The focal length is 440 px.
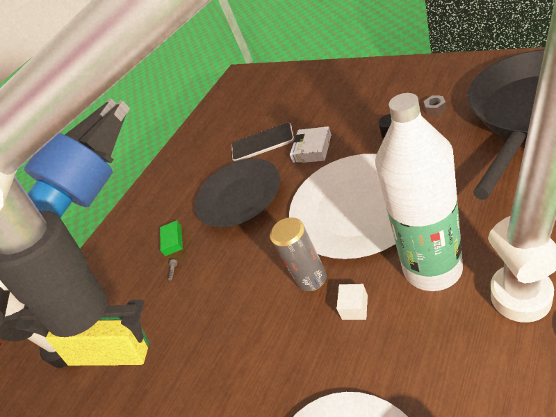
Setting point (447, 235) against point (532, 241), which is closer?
point (532, 241)

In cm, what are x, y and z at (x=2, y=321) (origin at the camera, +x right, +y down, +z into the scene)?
(-28.8, 11.8, 46.1)

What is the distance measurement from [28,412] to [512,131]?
0.95 meters

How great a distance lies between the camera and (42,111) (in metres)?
0.28

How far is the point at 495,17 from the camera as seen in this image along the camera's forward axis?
1.26 metres

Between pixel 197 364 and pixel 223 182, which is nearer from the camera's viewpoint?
pixel 197 364

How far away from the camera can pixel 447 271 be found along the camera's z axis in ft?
2.02

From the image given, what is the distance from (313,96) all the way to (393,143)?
64.3 cm

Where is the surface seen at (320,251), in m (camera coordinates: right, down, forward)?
(0.072, 0.073, 0.753)

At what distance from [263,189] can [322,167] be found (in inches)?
5.25

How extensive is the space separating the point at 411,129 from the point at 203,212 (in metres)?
0.55

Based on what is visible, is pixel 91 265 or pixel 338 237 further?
pixel 91 265

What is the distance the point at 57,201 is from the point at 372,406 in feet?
1.49

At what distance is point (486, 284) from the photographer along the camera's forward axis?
0.63 m

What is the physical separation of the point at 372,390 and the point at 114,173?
2.22m

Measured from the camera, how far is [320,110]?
1044mm

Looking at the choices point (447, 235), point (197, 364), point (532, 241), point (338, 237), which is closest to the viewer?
point (532, 241)

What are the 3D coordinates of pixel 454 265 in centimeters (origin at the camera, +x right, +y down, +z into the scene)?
(24.7, 7.9, 61.8)

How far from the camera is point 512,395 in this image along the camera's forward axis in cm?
52.8

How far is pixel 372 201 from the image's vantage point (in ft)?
2.62

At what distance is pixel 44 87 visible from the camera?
10.52 inches

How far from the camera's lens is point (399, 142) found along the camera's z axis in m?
0.48

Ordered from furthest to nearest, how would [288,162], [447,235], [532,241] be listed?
1. [288,162]
2. [447,235]
3. [532,241]
